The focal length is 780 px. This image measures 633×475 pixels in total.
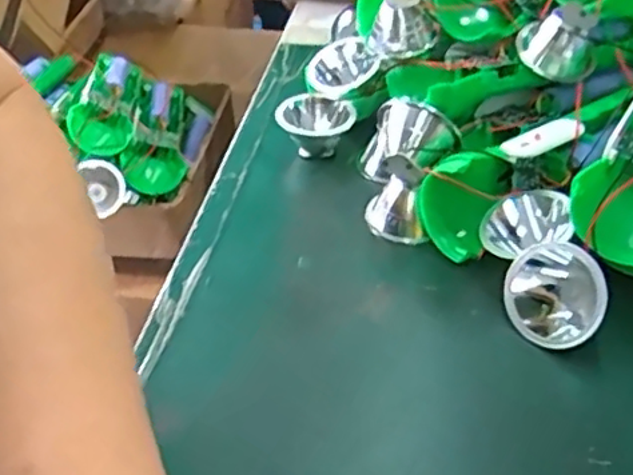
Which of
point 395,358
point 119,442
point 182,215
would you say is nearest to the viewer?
point 119,442

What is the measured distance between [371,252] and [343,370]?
80mm

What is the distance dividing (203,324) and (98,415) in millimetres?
141

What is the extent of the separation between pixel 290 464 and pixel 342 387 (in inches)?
1.67

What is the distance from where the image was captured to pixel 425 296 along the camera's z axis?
360 millimetres

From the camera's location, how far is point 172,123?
696 mm

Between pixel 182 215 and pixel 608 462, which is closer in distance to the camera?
pixel 608 462

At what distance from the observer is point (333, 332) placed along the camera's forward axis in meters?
0.34

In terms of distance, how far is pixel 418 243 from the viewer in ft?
1.26

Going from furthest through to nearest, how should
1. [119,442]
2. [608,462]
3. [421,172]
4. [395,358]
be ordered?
1. [421,172]
2. [395,358]
3. [608,462]
4. [119,442]

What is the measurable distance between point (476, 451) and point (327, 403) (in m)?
0.06

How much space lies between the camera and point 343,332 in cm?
34.1

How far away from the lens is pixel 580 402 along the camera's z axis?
30.9 centimetres

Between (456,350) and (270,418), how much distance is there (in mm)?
85

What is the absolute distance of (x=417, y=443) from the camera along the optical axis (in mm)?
293

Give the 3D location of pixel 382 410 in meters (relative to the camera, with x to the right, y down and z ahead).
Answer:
(0.026, 0.067, 0.306)

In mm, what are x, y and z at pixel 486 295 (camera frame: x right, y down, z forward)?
(77, 26, 352)

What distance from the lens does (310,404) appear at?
1.017 feet

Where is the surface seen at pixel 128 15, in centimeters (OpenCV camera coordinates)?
(-26.2, -31.1, 108.1)

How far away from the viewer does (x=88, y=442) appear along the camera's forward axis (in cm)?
19.8

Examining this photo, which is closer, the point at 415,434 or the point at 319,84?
the point at 415,434

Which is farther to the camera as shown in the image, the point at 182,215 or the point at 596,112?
the point at 182,215

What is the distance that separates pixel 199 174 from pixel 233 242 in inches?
11.01
